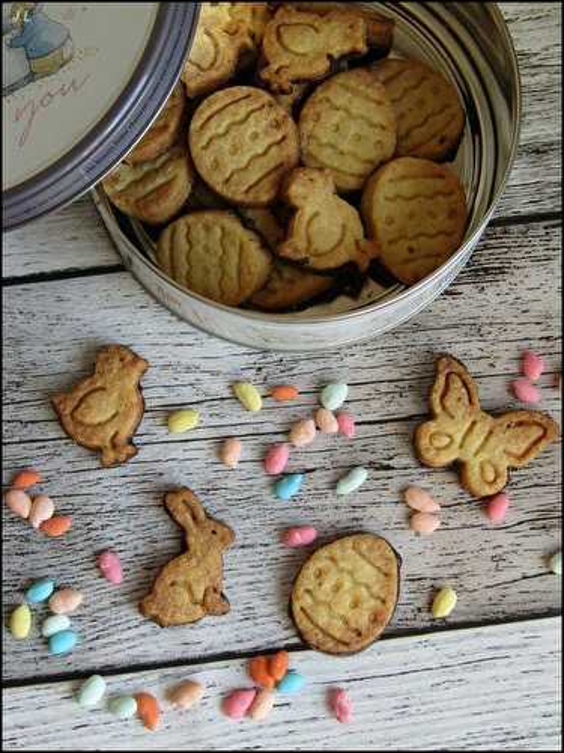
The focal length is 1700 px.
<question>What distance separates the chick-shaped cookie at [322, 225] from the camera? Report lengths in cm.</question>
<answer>71.5 centimeters.</answer>
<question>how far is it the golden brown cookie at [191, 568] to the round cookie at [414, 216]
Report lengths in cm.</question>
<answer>17.7 centimeters.</answer>
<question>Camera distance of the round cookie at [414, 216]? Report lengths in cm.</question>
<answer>72.8 centimeters.</answer>
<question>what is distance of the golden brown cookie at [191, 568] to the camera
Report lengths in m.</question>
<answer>0.723 meters.</answer>
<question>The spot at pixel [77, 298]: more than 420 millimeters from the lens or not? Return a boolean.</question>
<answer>True</answer>
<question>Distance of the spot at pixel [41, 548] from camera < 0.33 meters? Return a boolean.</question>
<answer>False</answer>
